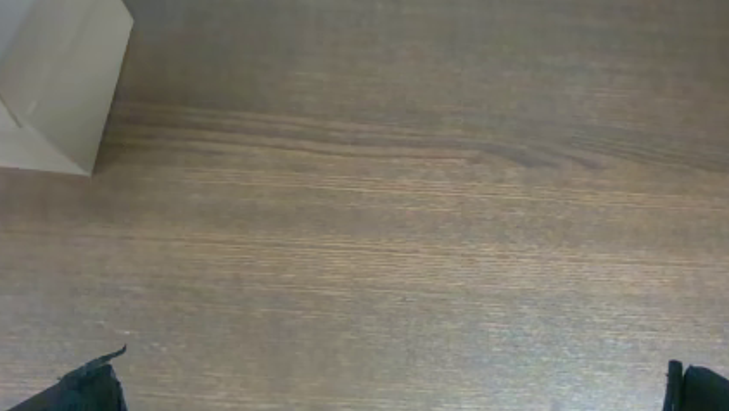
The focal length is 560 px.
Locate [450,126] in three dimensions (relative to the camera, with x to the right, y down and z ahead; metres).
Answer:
(0.067, -0.062, 0.433)

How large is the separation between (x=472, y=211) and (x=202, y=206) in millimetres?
195

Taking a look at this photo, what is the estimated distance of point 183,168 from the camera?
0.417 meters

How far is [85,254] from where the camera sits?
0.395 m

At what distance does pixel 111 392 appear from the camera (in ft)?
0.314

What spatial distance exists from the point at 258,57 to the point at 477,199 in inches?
8.09

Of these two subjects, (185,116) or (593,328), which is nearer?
(593,328)

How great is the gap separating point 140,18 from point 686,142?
452 mm

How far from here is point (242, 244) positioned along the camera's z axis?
1.312 feet

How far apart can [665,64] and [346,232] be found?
30.8 cm

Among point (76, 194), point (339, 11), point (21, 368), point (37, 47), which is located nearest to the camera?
point (37, 47)

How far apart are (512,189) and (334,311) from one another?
0.524 ft

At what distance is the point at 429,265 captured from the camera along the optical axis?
15.67 inches

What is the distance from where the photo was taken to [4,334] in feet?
1.239

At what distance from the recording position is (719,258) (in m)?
0.404

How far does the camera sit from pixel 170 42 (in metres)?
0.450

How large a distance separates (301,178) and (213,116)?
0.277ft

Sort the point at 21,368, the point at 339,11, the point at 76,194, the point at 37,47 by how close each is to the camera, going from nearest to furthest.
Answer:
the point at 37,47 → the point at 21,368 → the point at 76,194 → the point at 339,11

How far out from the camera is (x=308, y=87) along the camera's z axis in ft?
1.447

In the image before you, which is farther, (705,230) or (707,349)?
(705,230)

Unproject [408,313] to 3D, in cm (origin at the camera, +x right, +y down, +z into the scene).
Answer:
(3.1, 7.4, 38.7)

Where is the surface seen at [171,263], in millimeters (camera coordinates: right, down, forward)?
(-131, 39, 395)

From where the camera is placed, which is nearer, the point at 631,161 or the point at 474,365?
the point at 474,365
